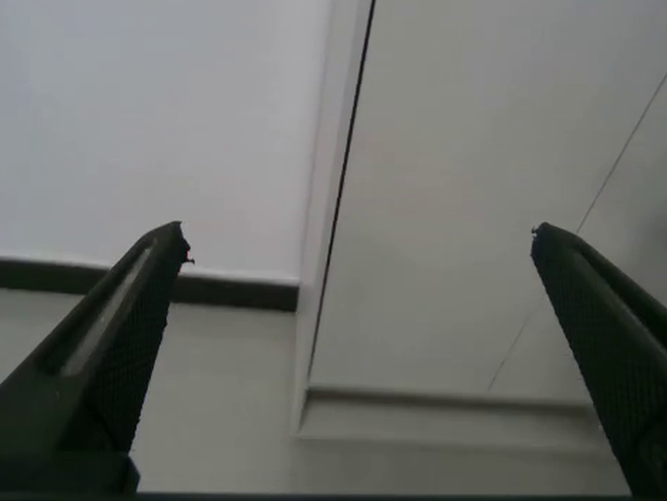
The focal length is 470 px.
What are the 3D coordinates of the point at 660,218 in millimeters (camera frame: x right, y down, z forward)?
(356, -35, 504)

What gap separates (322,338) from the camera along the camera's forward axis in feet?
1.91

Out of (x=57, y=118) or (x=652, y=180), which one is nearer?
(x=652, y=180)

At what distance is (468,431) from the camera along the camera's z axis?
76.9cm

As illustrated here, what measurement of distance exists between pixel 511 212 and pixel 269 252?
475 mm

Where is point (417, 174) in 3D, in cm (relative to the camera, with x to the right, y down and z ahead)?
(8.1, -7.5, 45.2)

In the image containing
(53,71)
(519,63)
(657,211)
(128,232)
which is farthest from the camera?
(128,232)

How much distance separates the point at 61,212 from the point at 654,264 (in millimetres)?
880

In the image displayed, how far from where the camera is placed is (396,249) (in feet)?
1.66

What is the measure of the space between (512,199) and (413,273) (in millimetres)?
133

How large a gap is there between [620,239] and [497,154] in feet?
0.65

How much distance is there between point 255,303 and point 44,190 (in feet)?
1.35

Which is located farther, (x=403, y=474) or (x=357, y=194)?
(x=403, y=474)

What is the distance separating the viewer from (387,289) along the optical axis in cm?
54.1

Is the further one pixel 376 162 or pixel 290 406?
pixel 290 406

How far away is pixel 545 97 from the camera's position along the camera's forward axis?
417 mm

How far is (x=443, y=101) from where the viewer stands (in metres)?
0.41

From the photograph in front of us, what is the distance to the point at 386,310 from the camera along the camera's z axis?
1.843 ft

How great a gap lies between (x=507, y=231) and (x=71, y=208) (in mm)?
691

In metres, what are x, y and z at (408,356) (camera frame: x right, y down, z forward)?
(0.100, 0.142, 0.619)

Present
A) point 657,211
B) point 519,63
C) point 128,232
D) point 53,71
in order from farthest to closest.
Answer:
point 128,232
point 53,71
point 657,211
point 519,63

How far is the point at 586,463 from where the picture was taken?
77.5 centimetres

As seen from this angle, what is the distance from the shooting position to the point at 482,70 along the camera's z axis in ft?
1.31
